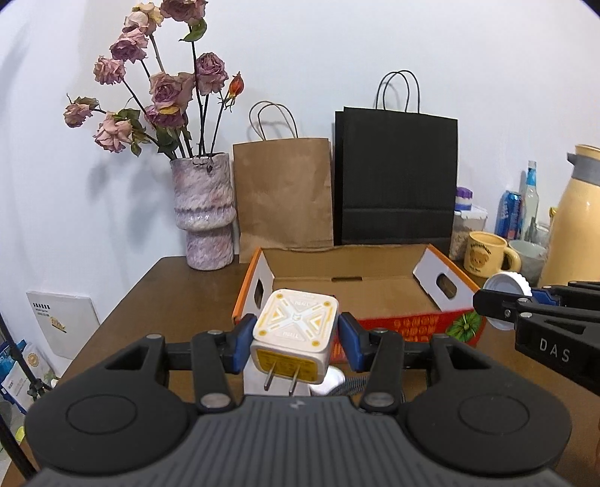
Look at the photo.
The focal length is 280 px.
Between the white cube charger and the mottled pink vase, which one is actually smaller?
the white cube charger
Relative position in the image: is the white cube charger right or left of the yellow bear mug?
left
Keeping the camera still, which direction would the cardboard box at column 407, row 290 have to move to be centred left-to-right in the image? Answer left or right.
left
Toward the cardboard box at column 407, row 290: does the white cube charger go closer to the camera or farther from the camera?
farther
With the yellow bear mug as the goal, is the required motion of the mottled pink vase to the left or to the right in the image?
right
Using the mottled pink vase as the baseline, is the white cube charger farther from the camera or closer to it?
closer
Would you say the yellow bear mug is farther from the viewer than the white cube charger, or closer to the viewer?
farther
